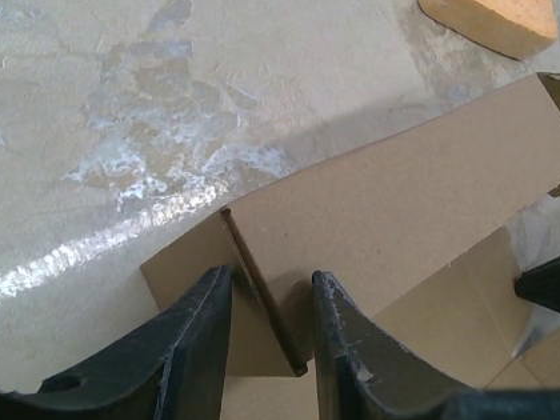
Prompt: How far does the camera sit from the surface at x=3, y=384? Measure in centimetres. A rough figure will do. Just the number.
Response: 19

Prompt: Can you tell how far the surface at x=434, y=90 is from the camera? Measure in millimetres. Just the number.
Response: 338

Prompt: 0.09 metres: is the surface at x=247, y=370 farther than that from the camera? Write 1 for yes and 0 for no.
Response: 1

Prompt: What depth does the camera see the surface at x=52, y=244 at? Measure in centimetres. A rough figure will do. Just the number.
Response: 21

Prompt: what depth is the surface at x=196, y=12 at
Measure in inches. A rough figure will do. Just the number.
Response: 10

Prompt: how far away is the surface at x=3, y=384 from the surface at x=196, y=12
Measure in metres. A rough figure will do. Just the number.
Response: 0.19

